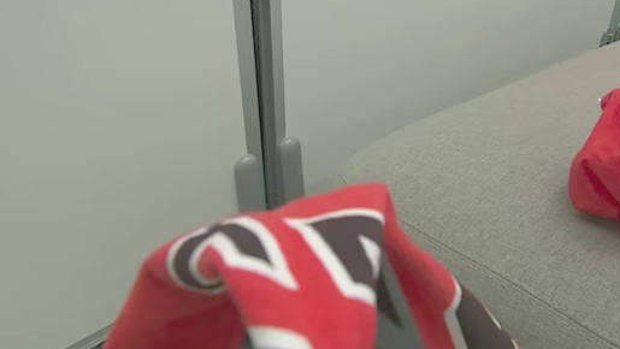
the surface at 303,140 z distance from camera ... 0.909 metres
distance camera to the surface at 65,242 ... 0.700 metres
line length the surface at 549,104 to the surface at 160,116 ... 0.457 metres
